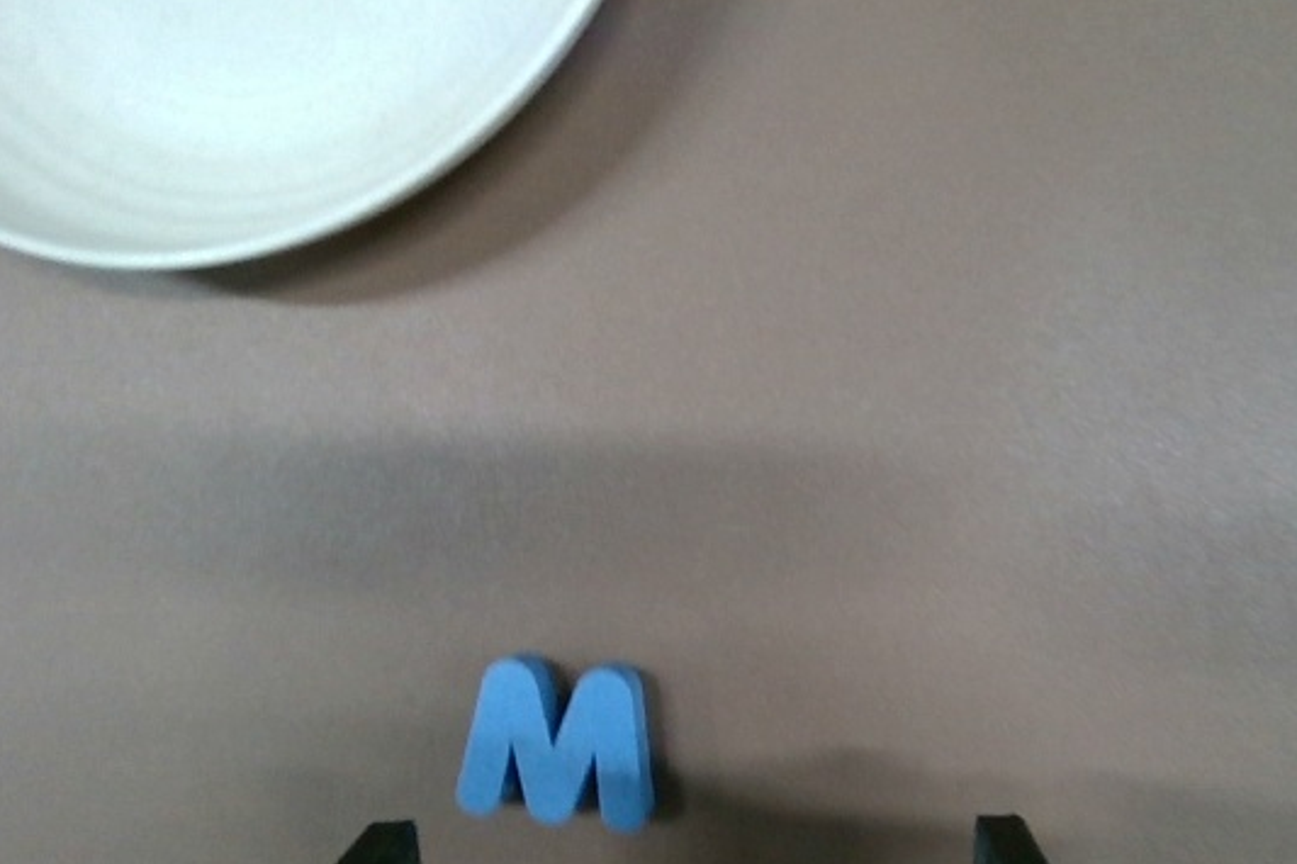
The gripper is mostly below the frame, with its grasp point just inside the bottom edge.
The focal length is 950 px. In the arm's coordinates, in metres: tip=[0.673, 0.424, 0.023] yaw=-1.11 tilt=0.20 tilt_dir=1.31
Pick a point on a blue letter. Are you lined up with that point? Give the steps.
Blue letter: at (517, 733)
Going straight down, the gripper lands at: (724, 791)
Error right in the picture ~ -0.039 m
Error up in the picture ~ 0.014 m
Picture right, in the arm's axes = (cos(yaw), sin(yaw)) = (cos(-1.11), sin(-1.11)) = (0.445, -0.896)
Picture up, in the arm's axes = (-sin(yaw), cos(yaw)) = (0.896, 0.445)
Move = error right * picture right + error up * picture up = -0.039 * (0.445, -0.896) + 0.014 * (0.896, 0.445) = (-0.005, 0.041) m
New position = tip + move = (0.673, 0.424) + (-0.005, 0.041) = (0.668, 0.465) m
Distance to move = sqrt((-0.005)**2 + 0.041**2) = 0.041 m
Lined up (within 0.02 m)? 0.041 >= 0.02, so no
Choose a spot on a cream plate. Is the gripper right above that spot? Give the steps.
Cream plate: at (225, 81)
Going straight down, the gripper lands at: (724, 791)
Error right in the picture ~ -0.103 m
Error up in the picture ~ 0.147 m
Picture right, in the arm's axes = (cos(yaw), sin(yaw)) = (cos(-1.11), sin(-1.11)) = (0.445, -0.896)
Picture up, in the arm's axes = (-sin(yaw), cos(yaw)) = (0.896, 0.445)
Move = error right * picture right + error up * picture up = -0.103 * (0.445, -0.896) + 0.147 * (0.896, 0.445) = (0.086, 0.158) m
New position = tip + move = (0.673, 0.424) + (0.086, 0.158) = (0.759, 0.582) m
Distance to move = sqrt(0.086**2 + 0.158**2) = 0.180 m
Lined up (within 0.02 m)? 0.180 >= 0.02, so no
